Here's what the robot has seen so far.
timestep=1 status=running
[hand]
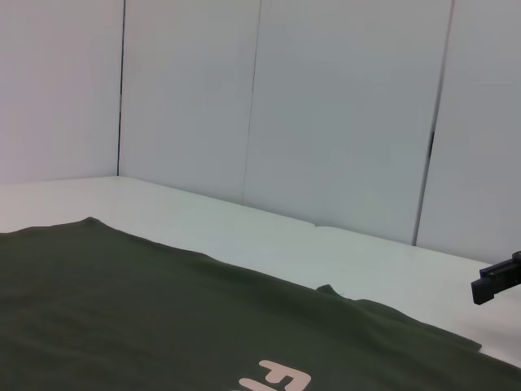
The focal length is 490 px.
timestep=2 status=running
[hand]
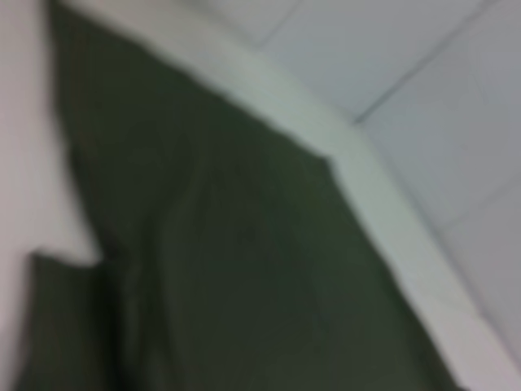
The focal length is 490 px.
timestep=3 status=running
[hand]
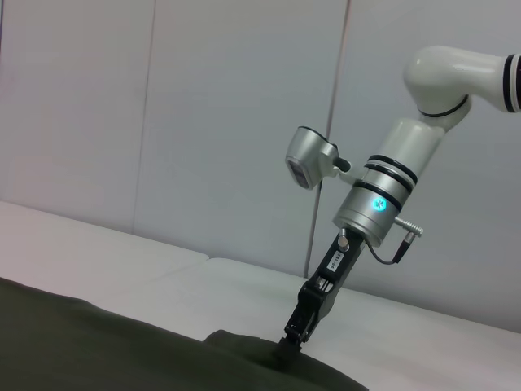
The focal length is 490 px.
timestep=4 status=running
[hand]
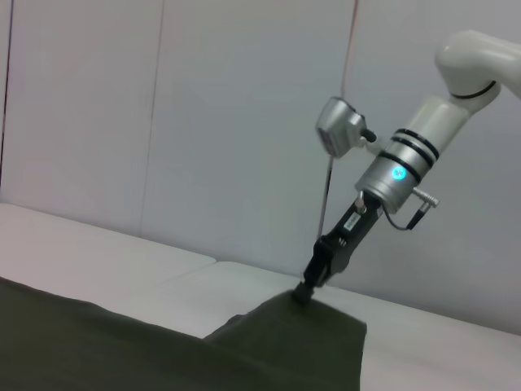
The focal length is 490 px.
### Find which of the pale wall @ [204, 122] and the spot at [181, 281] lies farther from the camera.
pale wall @ [204, 122]

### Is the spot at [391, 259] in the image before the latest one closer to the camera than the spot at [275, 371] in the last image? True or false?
false

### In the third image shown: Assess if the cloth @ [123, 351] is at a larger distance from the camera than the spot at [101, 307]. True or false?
false

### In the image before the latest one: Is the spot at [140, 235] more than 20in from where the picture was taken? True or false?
true

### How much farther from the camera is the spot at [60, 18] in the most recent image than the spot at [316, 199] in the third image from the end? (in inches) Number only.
12.1

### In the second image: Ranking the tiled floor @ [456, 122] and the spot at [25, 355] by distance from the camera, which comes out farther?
tiled floor @ [456, 122]

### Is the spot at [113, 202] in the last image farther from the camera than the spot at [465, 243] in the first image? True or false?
true

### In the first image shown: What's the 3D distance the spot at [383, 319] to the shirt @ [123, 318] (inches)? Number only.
9.8

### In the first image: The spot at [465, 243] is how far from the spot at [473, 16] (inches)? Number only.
14.1

